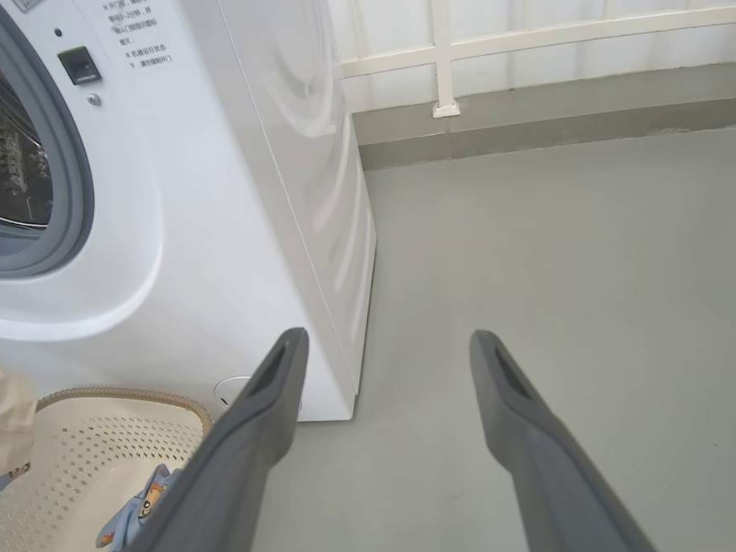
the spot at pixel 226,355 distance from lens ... 44.3 centimeters
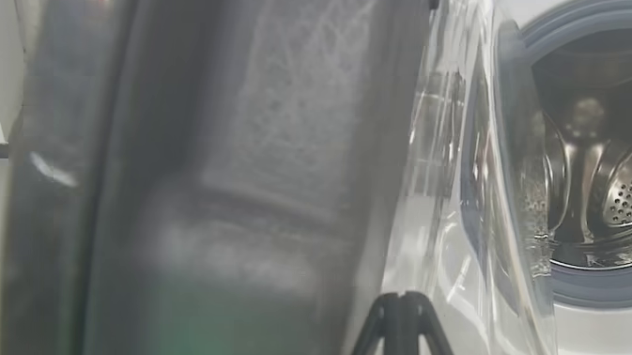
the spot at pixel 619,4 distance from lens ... 36.8 centimeters
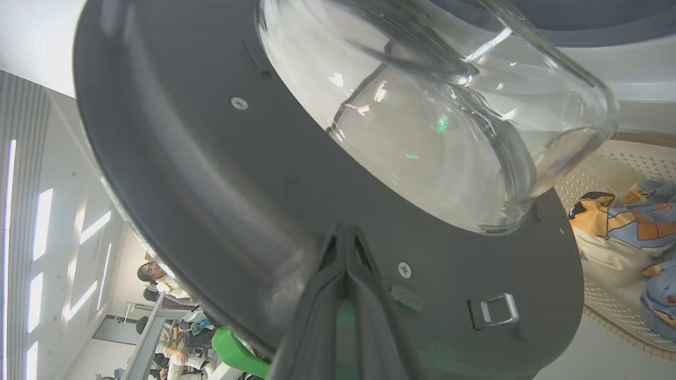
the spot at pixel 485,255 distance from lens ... 15.7 centimeters
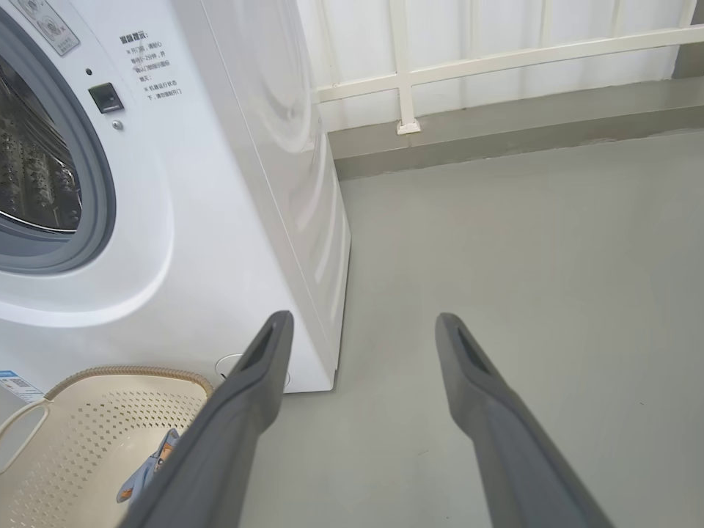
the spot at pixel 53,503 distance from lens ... 45.2 centimeters
